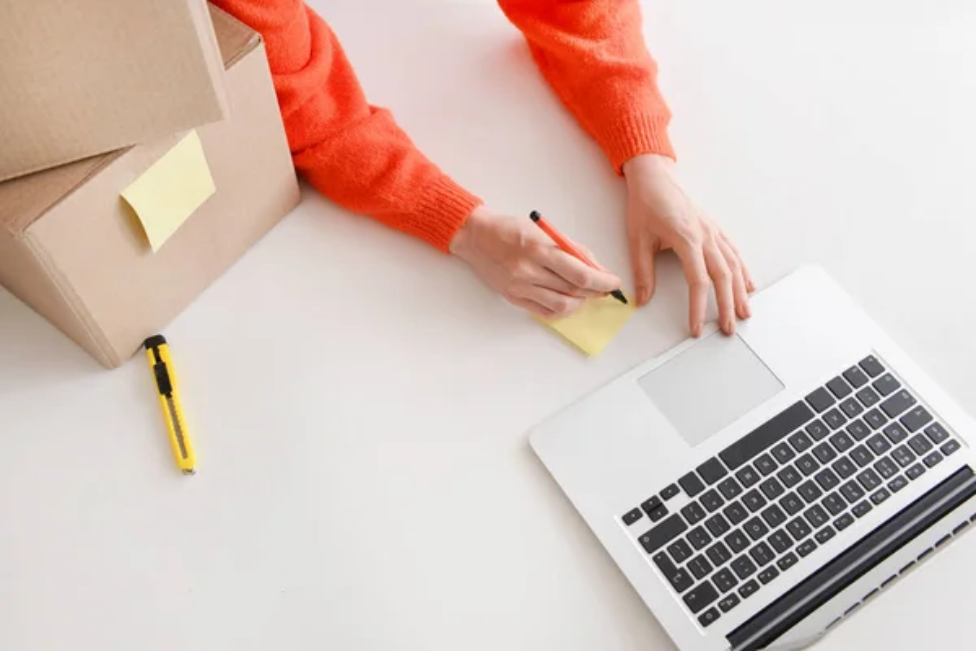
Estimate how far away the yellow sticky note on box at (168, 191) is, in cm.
66.3
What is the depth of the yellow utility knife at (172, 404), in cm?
72.3
